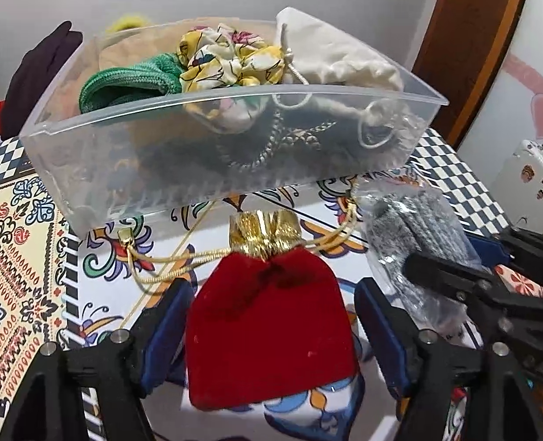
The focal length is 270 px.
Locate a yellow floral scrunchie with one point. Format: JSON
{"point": [230, 60]}
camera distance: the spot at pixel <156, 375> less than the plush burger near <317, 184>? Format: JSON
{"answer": null}
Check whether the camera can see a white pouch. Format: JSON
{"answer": true}
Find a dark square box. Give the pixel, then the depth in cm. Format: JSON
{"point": null, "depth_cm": null}
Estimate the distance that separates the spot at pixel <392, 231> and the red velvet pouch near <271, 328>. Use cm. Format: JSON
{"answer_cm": 10.1}
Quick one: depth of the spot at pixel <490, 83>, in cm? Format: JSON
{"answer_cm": 85.0}
